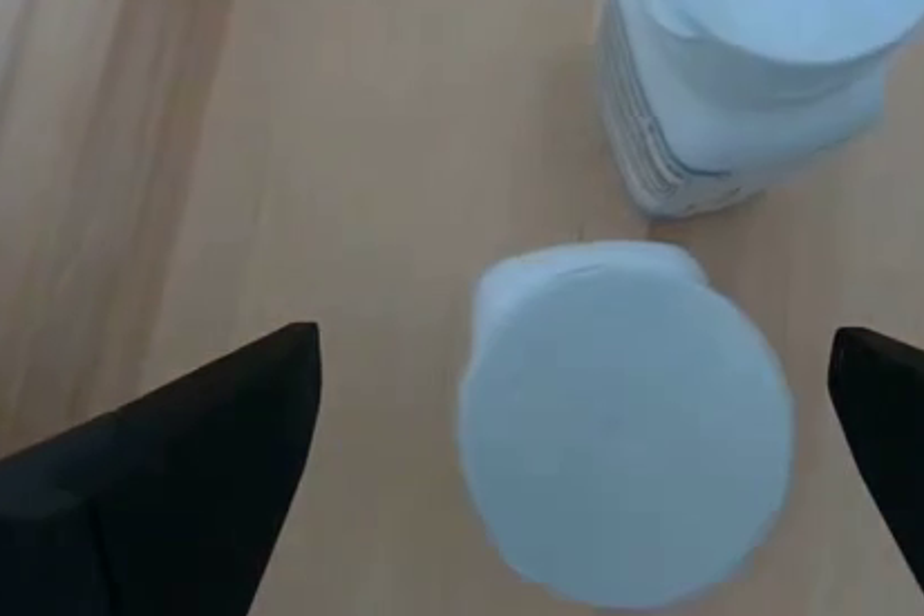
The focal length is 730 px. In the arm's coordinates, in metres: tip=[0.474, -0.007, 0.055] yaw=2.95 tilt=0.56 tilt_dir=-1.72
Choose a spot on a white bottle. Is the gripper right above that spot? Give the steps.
White bottle: at (625, 426)
Spot straight below the gripper: (593, 366)
Offset right in the image ≈ 0.002 m
Offset up in the image ≈ -0.008 m
Image right, in the arm's axes = (cos(yaw), sin(yaw)) = (cos(2.95), sin(2.95)) = (-0.982, 0.190)
Image up, in the arm's axes = (-sin(yaw), cos(yaw)) = (-0.190, -0.982)
Move = offset right × image right + offset up × image up = 0.002 × (-0.982, 0.190) + (-0.008) × (-0.190, -0.982) = (0.000, 0.008) m
Goal = tip + move = (0.474, -0.007) + (0.000, 0.008) = (0.474, 0.001) m
Distance to move = √(0.000² + 0.008²) = 0.008 m
Lined up (within 0.02 m)? 0.008 < 0.02, so yes
